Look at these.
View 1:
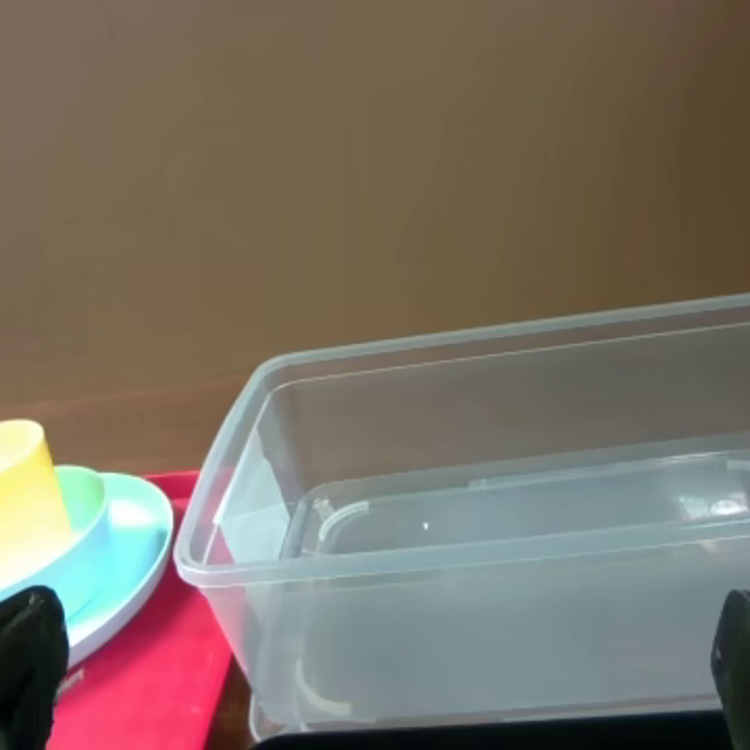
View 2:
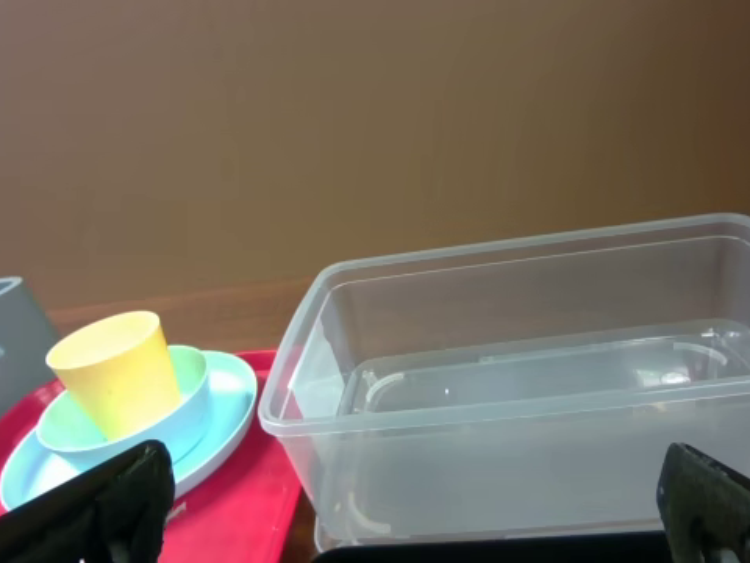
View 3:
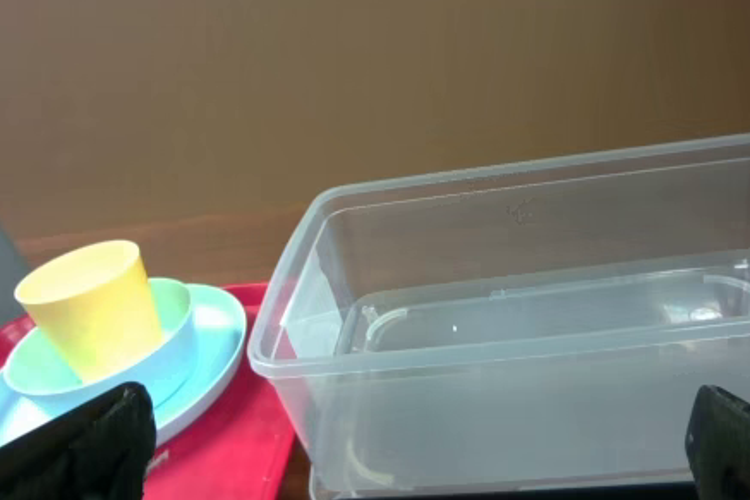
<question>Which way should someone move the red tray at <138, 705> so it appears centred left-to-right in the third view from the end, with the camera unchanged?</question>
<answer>right</answer>
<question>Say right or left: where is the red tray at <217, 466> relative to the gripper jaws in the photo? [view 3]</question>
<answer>left</answer>
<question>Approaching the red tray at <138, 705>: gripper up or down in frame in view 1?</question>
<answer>down</answer>
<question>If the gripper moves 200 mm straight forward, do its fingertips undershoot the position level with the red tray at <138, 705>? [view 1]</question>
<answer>no</answer>
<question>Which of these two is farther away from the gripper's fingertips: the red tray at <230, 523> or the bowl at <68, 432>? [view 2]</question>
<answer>the bowl</answer>
